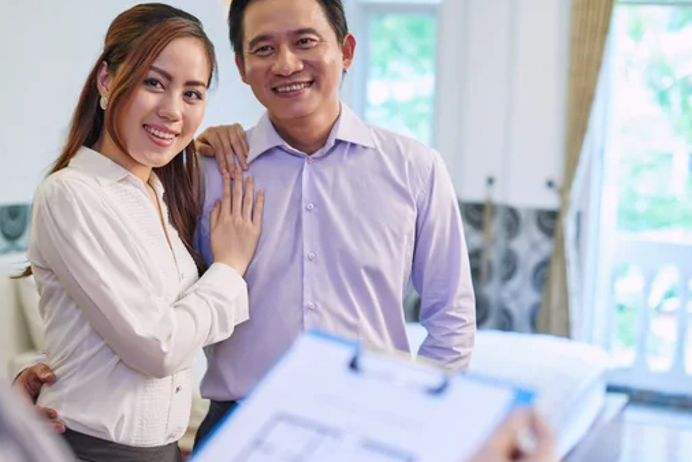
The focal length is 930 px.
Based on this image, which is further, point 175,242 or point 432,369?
point 175,242

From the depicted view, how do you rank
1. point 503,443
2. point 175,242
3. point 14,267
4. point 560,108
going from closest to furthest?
point 503,443 → point 175,242 → point 14,267 → point 560,108

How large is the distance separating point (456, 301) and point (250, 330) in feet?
1.55

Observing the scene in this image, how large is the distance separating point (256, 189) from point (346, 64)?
40 centimetres

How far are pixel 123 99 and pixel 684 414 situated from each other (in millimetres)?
4849

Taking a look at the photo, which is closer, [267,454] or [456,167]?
[267,454]

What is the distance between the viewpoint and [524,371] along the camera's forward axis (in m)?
4.01

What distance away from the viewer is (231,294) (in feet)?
5.43

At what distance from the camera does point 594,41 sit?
5.84 m

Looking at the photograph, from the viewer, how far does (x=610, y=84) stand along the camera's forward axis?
5989 millimetres

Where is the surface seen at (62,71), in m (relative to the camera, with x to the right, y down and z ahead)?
(-1.30, -0.73, 4.25)

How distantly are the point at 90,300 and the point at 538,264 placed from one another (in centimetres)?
486

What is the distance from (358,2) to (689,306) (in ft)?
9.91

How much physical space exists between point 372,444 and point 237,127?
1288 mm

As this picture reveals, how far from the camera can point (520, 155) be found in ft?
20.0

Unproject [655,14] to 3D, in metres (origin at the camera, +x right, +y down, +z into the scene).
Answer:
(1.96, -1.37, 5.93)

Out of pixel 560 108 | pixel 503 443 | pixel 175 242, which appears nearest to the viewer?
pixel 503 443

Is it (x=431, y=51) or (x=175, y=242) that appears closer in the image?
(x=175, y=242)

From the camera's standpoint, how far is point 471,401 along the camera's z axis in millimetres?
917

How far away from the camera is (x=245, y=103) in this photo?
608cm

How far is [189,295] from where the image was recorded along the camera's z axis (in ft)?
5.22

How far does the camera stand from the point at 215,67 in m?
1.88

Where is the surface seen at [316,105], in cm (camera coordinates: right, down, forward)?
(-6, -27, 201)
